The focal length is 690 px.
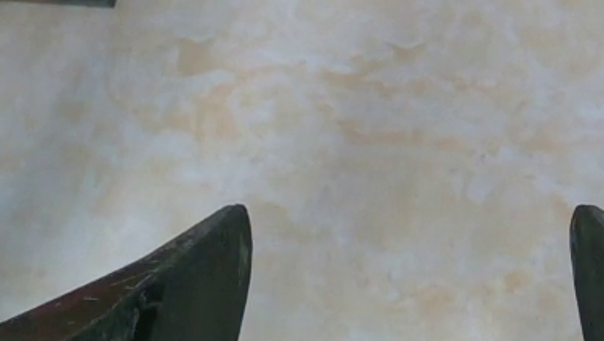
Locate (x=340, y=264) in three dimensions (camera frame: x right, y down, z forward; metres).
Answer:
(0.024, 0.055, 0.412)

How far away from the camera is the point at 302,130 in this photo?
0.44 metres

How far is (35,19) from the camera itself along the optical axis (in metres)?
0.54

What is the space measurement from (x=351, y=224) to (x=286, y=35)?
137 mm

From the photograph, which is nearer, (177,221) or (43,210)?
(177,221)

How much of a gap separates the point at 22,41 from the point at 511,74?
1.186 feet

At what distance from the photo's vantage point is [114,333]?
0.09 metres

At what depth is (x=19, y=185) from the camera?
0.51 m

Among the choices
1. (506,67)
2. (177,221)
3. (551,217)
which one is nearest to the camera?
(551,217)

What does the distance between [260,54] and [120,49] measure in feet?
0.35

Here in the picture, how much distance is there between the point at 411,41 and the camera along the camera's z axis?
0.42m

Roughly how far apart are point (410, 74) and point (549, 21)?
92 mm

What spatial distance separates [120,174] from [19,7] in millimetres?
170

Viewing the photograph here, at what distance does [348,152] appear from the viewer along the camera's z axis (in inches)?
16.75

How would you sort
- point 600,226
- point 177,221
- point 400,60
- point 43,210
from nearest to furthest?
point 600,226, point 400,60, point 177,221, point 43,210

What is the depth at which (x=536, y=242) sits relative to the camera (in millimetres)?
370

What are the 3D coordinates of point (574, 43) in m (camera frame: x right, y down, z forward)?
(0.162, -0.076, 0.385)

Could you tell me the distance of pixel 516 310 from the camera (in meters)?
0.37

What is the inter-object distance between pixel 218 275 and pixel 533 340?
280 mm

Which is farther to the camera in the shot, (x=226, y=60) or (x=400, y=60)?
(x=226, y=60)

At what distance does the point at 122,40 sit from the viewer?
51.0 centimetres

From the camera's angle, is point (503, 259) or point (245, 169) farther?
point (245, 169)

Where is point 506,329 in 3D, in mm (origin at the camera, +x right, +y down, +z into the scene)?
(112, 87, 367)
